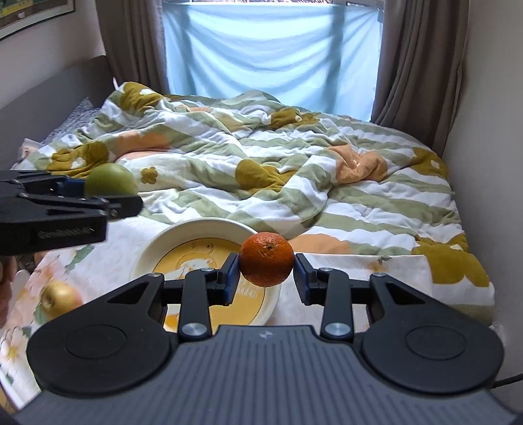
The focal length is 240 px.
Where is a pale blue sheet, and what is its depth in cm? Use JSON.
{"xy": [314, 56], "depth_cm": 115.5}
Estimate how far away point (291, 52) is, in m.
1.169
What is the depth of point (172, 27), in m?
1.163
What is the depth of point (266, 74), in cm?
128.7
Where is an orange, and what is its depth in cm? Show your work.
Location: (265, 254)
Endpoints: (266, 232), (266, 286)
Size in pixels = 286 − 232 = 54 px
Real size ≈ 3.2 cm
Distance = focal length × real size / size in pixels = 240 × 3.2 / 54 = 14.2 cm
